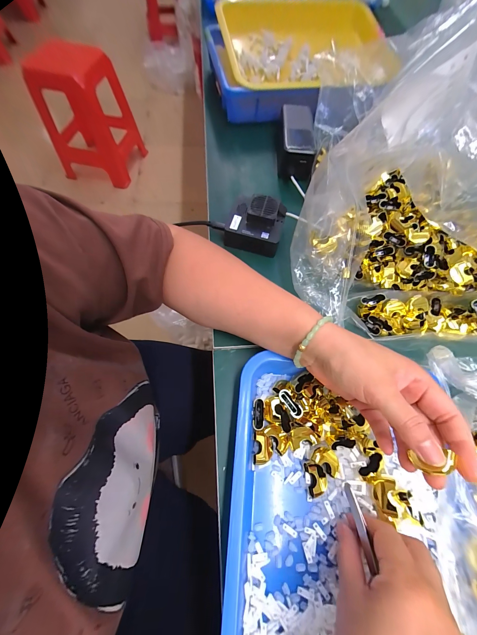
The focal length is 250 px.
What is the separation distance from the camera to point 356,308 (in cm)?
32.2

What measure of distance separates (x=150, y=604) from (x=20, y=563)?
1.164 feet

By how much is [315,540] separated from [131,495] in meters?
0.18

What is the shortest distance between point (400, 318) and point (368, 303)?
51 mm

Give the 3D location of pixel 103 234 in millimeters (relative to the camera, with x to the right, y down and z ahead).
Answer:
(-122, -75, 225)

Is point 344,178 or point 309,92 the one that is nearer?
point 344,178

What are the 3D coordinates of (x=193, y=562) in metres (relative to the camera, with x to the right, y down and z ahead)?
(-0.079, 0.432, 0.439)

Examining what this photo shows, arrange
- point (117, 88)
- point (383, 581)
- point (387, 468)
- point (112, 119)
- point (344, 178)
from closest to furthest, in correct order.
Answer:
point (383, 581) < point (387, 468) < point (344, 178) < point (117, 88) < point (112, 119)

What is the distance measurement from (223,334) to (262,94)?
44.0 centimetres

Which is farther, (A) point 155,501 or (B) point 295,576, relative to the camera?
(A) point 155,501

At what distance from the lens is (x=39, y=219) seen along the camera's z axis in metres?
0.19

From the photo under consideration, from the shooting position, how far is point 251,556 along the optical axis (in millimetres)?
223

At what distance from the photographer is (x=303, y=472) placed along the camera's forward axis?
252mm

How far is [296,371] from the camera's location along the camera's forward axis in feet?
0.93

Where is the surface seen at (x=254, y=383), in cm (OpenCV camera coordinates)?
(1.9, 7.6, 28.6)

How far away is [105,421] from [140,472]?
69 mm

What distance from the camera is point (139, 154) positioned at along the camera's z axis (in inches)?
60.98

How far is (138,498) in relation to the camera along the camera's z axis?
0.822 feet

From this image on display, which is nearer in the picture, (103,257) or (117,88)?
(103,257)

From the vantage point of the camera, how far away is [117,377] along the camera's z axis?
0.25 metres

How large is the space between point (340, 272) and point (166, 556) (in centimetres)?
55.9

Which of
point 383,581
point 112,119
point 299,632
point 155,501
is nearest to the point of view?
point 383,581

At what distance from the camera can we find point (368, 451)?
25.0cm
